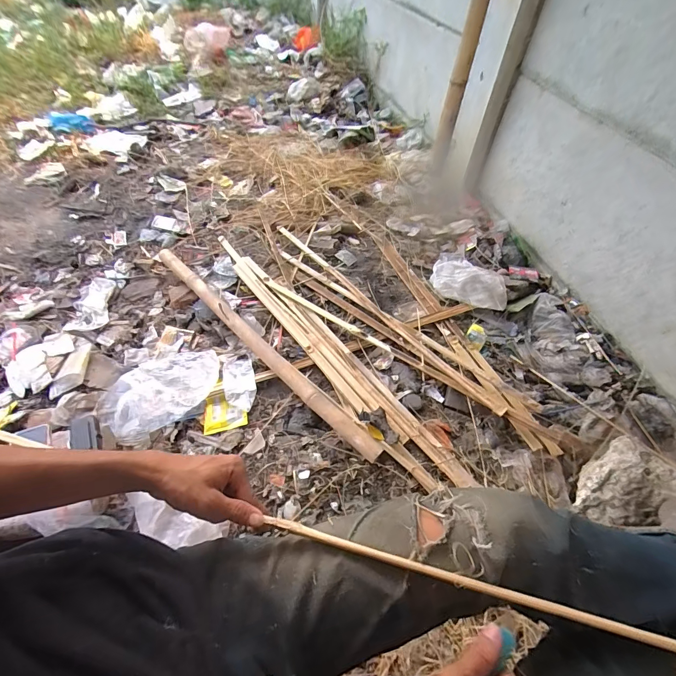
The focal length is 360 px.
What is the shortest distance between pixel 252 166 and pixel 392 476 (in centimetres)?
126.6

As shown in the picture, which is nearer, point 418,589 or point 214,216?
point 418,589

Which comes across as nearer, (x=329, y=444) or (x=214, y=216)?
(x=329, y=444)

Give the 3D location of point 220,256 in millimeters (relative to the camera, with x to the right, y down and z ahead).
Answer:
(-383, -265, 1172)

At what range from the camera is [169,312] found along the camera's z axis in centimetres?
103.1

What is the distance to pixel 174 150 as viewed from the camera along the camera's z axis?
4.829 ft

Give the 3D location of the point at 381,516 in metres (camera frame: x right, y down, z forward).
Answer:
(0.053, 0.217, 0.437)

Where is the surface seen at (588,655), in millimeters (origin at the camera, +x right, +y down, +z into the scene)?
(306, 388, 439)

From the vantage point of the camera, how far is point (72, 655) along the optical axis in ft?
1.00

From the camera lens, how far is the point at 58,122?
1437 millimetres

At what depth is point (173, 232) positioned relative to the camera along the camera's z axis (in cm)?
121.3

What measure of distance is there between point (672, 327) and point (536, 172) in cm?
58.4

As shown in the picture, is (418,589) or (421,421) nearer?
(418,589)

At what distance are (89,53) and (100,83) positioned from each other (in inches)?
10.88

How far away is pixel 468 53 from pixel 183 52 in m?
1.46

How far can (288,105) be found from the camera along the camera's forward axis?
1.78 m

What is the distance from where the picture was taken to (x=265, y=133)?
161.1cm

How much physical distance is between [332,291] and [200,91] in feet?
4.46

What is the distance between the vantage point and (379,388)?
88.5 centimetres

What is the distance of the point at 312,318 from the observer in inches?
39.25

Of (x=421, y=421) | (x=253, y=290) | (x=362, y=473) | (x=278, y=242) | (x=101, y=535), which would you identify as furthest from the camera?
(x=278, y=242)

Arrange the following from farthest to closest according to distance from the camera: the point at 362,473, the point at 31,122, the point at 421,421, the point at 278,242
the point at 31,122
the point at 278,242
the point at 421,421
the point at 362,473

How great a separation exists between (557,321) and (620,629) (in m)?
0.81
